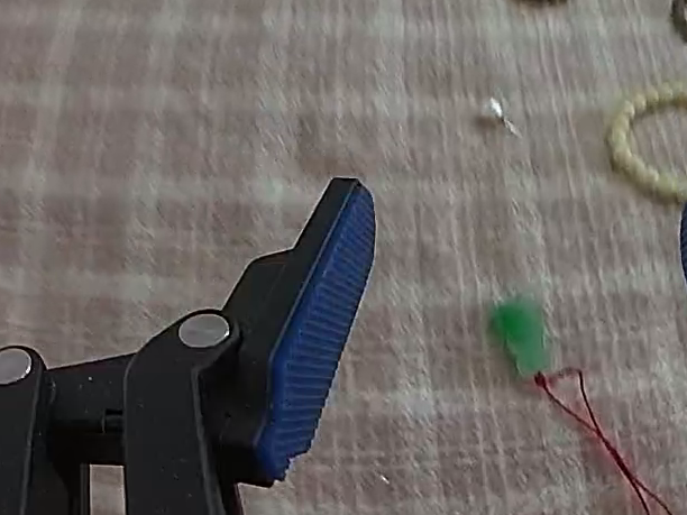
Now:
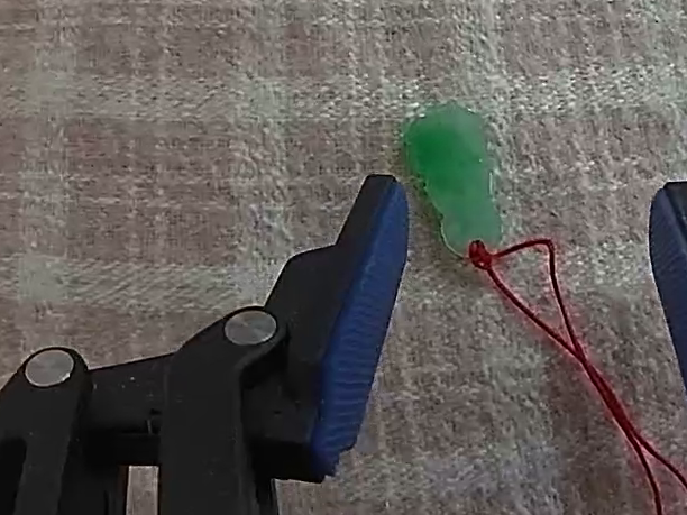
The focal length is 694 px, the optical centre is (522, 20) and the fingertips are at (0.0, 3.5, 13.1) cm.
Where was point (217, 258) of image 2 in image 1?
[385, 388]
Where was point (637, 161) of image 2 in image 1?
[629, 323]
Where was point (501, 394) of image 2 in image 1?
[554, 457]
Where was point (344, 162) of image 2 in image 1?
[457, 329]
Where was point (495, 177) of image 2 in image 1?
[546, 335]
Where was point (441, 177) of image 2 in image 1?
[515, 335]
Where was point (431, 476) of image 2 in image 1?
[514, 505]
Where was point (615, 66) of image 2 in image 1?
[615, 268]
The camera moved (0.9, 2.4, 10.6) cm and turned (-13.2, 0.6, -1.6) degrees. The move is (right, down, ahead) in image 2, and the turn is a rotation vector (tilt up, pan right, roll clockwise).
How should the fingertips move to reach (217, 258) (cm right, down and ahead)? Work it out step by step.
In image 1: (385, 388)
Lens distortion: significant, but it mostly cancels in the depth
Without the rotation = (385, 388) rotated by (13.2, -0.6, 1.6) degrees = (382, 199)
Disparity in x = 382 - 217 = 165 px
Pixels from centre = 382 - 522 = -140 px
Depth = (focal length * move right - pixels from centre * move ahead) / disparity = (694 * 0.9 - (-140) * 10.6) / 165 = (624.6 - (-1484)) / 165 = 2108.6 / 165 = 12.8 cm
Right of the camera ~ -6.3 cm
Down from the camera ~ 4.9 cm
From the fingertips = (right, down, depth) - fingertips = (-6.3, 4.9, 12.8) - (0.0, 3.5, 13.1) = (-6.3, 1.4, -0.3) cm
If I closed now, would that point be between the fingertips? no
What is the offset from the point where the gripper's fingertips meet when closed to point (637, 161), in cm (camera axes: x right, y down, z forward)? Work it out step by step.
In image 1: (629, 323)
Lens distortion: too large to triangulate
Depth ~ 14.9 cm
Right of the camera = (x - centre x) * depth / focal length = (637 - 522) * 14.9 / 694 = 2.5 cm
Down from the camera = (y - centre y) * depth / focal length = (161 - 20) * 14.9 / 694 = 3.0 cm
From the fingertips = (right, down, depth) - fingertips = (2.5, 3.0, 14.9) - (0.0, 3.5, 13.1) = (2.5, -0.5, 1.8) cm
If I closed now, would that point be between the fingertips? no
